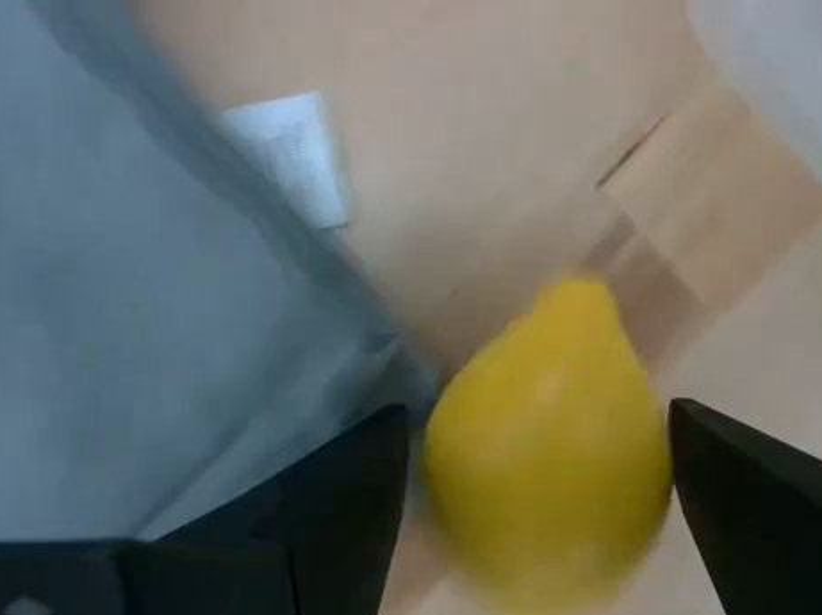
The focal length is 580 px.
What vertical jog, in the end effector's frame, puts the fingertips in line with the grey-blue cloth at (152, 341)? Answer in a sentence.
Viewed through the wrist-mounted camera, the grey-blue cloth at (152, 341) is displaced vertically from the gripper's boresight by 1.9 centimetres up.
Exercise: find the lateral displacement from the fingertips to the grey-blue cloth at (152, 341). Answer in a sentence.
The left/right gap between the gripper fingers and the grey-blue cloth at (152, 341) measures 6.8 centimetres to the left.
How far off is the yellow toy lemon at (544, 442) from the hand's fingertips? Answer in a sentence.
The distance from the fingertips to the yellow toy lemon at (544, 442) is 2.4 centimetres.
